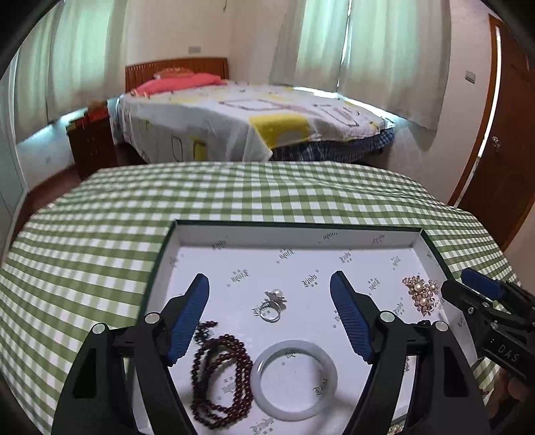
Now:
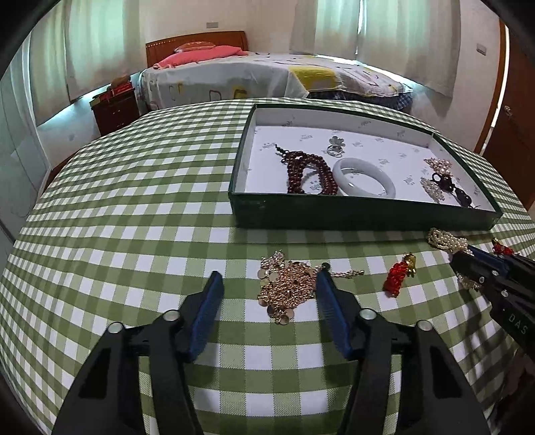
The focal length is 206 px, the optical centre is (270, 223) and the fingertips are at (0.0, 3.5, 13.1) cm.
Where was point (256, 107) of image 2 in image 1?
[176, 225]
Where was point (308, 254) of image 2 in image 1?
out of view
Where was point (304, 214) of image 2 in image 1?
out of view
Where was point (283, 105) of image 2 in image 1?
[211, 221]
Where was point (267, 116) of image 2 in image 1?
[192, 236]
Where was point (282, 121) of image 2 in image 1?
[212, 241]
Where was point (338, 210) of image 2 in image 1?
out of view
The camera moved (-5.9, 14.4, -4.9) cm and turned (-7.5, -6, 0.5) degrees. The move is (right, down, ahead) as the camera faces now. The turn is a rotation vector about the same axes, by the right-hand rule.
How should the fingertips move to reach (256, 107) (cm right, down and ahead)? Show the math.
In image 1: (176, 225)
Lens distortion: too large to triangulate
Depth: about 26.6 cm
Right of the camera: about -2.0 cm
Down from the camera: about -17.0 cm
Offset = (right, down, depth) - fingertips = (-2.0, -17.0, 26.6) - (0.0, 3.5, 13.1) = (-2.0, -20.5, 13.5) cm
Is that point where the fingertips would close? no
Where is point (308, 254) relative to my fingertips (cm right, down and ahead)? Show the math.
In image 1: out of view, so can't triangulate
Depth: about 14.1 cm
Right of the camera = (x - centre x) * depth / focal length = (308 - 270) * 14.1 / 206 = 2.6 cm
Down from the camera = (y - centre y) * depth / focal length = (254 - 223) * 14.1 / 206 = 2.1 cm
Offset = (right, down, depth) - fingertips = (2.6, 2.1, 14.1) - (0.0, 3.5, 13.1) = (2.6, -1.4, 1.0) cm
Is that point where the fingertips would close? maybe
